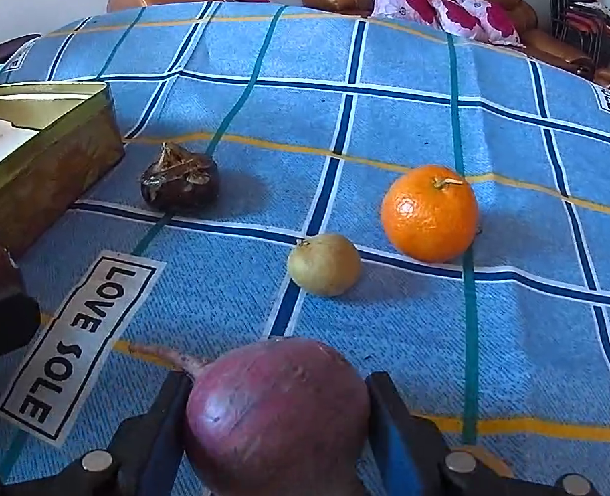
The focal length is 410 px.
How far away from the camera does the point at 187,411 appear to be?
0.09 metres

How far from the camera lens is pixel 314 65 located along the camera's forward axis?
304 mm

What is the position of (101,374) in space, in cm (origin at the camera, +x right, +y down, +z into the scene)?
(-7.7, 4.8, 13.7)

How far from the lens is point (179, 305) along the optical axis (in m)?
0.17

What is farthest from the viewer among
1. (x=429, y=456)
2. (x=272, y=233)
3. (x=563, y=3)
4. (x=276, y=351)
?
(x=563, y=3)

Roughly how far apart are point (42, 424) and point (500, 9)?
128.86 inches

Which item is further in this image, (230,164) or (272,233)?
(230,164)

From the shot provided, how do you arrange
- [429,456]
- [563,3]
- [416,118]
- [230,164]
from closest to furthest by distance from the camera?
[429,456]
[230,164]
[416,118]
[563,3]

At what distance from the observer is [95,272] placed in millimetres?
176

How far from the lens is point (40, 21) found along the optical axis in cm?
174.4

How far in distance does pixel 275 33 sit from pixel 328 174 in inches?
6.64

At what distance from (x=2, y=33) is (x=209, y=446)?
2.67 metres

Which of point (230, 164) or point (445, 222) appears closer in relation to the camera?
point (445, 222)

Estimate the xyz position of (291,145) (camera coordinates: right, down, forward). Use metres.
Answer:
(-0.008, -0.066, 0.258)

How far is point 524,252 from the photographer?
0.20 metres

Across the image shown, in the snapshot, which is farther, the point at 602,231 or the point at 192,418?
the point at 602,231

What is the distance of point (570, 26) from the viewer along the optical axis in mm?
2698

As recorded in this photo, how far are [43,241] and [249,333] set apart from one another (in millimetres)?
131

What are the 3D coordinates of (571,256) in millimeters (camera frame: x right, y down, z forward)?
(151, 2, 196)

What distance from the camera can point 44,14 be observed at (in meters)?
1.73

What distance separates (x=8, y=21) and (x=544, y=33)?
3837 millimetres

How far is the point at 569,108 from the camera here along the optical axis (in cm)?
27.4

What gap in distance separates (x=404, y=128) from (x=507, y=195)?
87 mm
